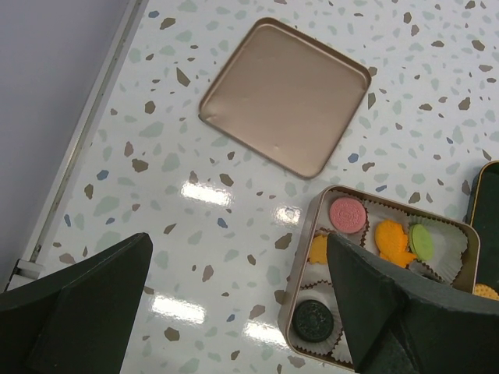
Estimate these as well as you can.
From the fingertips, the nearer of the pink cookie and the lid at (286, 95) is the pink cookie.
